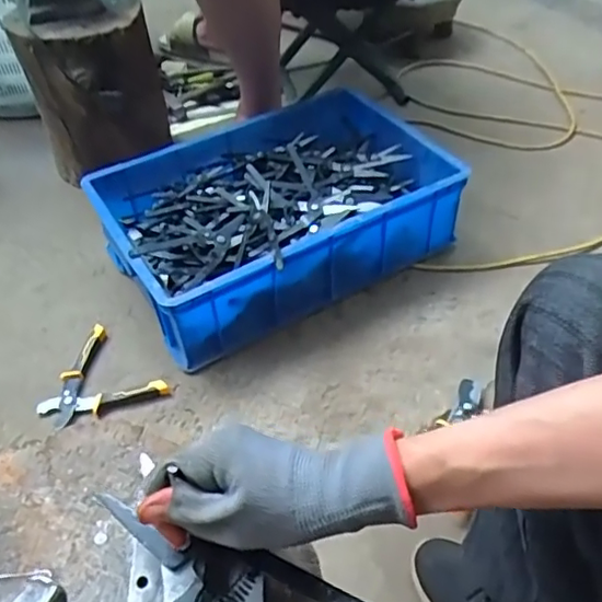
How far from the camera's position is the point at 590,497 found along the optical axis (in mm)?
314

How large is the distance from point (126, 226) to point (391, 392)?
503mm

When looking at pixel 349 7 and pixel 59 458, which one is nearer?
pixel 59 458

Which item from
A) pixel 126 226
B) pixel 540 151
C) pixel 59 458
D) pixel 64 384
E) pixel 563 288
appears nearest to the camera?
pixel 563 288

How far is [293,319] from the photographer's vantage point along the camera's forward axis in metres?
0.943

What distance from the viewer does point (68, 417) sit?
84.7 cm

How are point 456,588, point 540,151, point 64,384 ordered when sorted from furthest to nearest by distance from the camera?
point 540,151, point 64,384, point 456,588

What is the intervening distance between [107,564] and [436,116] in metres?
1.138

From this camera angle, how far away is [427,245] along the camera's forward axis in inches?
39.26

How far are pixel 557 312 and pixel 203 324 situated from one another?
22.33 inches

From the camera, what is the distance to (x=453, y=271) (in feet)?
3.349

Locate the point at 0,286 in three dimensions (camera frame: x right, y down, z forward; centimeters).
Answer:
(-49.7, -2.4, 104.3)

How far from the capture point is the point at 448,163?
1021mm

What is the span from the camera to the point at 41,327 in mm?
966

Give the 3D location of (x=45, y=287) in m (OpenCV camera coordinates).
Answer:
(-0.411, -0.022, 1.014)

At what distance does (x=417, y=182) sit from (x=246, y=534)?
831 mm

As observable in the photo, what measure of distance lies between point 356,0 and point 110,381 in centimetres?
92.6

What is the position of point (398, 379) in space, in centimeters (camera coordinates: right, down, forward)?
(13.6, 10.8, 87.4)

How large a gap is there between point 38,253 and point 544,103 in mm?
1017

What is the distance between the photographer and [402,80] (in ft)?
4.460

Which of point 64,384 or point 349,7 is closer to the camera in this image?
point 64,384

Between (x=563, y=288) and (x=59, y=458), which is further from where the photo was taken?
(x=59, y=458)

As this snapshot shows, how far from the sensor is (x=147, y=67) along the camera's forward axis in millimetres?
1152
